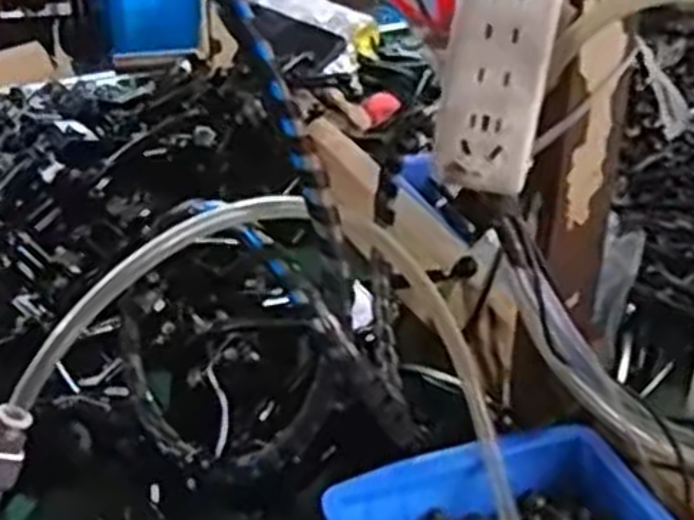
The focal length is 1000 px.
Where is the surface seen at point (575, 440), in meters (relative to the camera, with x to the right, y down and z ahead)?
(0.139, 0.110, 0.640)

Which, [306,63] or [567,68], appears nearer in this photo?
[567,68]

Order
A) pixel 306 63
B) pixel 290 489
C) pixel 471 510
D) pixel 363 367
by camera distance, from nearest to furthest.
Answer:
pixel 363 367 → pixel 471 510 → pixel 290 489 → pixel 306 63

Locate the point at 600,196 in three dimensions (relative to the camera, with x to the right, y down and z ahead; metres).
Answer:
(0.139, -0.036, 0.575)

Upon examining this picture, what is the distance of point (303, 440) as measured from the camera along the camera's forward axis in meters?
0.580

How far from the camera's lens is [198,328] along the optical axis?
0.779 m

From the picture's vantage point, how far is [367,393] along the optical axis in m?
0.565

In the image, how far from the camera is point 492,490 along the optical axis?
613mm

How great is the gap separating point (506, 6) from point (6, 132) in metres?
0.795

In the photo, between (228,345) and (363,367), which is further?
(228,345)

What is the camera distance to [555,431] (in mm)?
642

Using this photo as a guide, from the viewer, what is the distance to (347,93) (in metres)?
1.107

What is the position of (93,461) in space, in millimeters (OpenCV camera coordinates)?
(-181, 144, 701)

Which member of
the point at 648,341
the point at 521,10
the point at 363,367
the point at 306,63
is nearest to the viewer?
the point at 521,10

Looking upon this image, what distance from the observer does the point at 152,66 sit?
1.346 m

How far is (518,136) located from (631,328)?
364 millimetres

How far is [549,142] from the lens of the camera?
54.4 cm

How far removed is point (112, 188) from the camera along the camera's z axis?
3.136 ft

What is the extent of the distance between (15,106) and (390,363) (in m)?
0.680

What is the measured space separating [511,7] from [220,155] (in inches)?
21.26

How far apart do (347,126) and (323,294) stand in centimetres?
58.6

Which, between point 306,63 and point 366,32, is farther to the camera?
point 366,32

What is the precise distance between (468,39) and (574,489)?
295 millimetres
